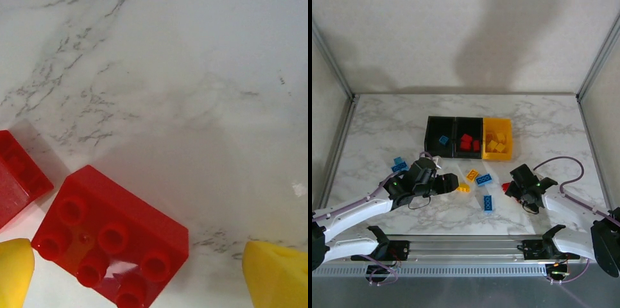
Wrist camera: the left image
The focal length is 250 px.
Guess how far point (115, 138) is from the lens. Use inches.
About 3.8 inches

What's the z-distance of point (295, 219) from the camera? Use inches.
About 3.7 inches

Estimate depth: the studded red brick at (112, 244). Use inches.
About 3.2 inches

what is distance of point (66, 274) to the camera
Use inches.
About 4.3 inches

For this image, determine the depth of point (146, 291). Use inches.
About 3.3 inches

What's the depth to point (174, 185)? Use inches.
About 3.8 inches

What is the depth value of point (186, 99)? Use inches.
About 3.6 inches

